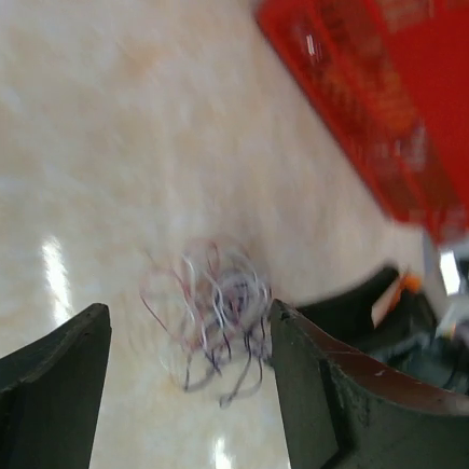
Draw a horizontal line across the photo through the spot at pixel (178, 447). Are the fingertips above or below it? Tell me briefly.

The fingertips appear above the spot at pixel (178, 447) in the photo.

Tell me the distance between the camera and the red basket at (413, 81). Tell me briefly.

It's roughly 39.4 cm from the lens.

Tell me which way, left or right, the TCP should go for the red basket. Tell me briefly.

Right.

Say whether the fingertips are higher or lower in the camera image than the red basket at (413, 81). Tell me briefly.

In the camera image, the fingertips appear lower than the red basket at (413, 81).

